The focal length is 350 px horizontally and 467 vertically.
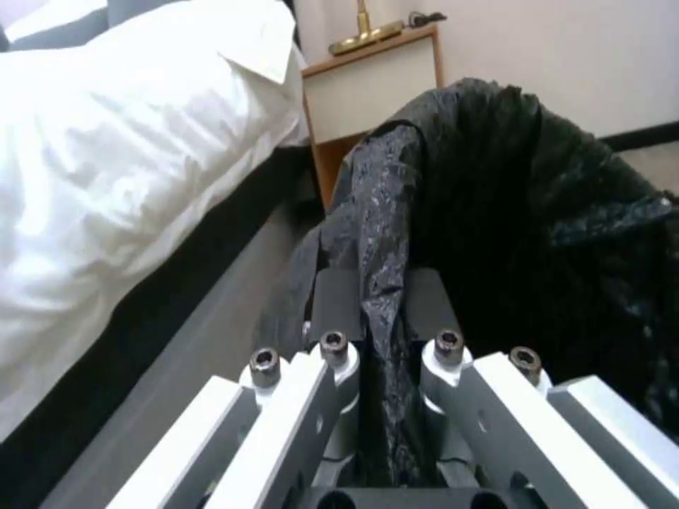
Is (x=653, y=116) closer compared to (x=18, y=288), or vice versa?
(x=18, y=288)

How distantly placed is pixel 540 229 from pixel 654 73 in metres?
1.274

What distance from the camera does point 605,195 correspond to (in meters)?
0.192

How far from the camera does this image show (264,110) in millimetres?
814

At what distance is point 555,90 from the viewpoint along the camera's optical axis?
1139 mm

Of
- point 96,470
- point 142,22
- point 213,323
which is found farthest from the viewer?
point 142,22

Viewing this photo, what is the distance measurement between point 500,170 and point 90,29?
52.07 inches

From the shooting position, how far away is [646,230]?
0.606 ft

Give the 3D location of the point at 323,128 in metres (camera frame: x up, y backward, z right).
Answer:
(0.290, -1.032, -0.051)

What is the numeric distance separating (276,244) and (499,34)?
0.884 meters

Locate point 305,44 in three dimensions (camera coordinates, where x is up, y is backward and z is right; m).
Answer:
(0.595, -1.280, -0.129)

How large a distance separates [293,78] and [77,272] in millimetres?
611

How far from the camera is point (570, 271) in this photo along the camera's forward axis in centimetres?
20.4

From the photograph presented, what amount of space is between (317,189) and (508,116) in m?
1.191

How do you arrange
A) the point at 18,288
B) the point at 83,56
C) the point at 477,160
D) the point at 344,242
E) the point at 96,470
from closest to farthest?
the point at 344,242, the point at 477,160, the point at 18,288, the point at 96,470, the point at 83,56

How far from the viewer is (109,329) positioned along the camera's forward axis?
0.475m

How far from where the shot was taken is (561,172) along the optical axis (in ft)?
0.629

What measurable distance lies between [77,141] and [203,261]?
27.8cm

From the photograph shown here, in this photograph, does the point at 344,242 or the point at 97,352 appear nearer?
the point at 344,242

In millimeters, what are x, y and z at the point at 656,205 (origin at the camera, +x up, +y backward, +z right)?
(21, -185, 170)

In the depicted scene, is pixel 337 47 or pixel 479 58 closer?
pixel 337 47

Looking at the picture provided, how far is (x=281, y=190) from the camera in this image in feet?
3.406

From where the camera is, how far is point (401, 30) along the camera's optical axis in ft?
3.259
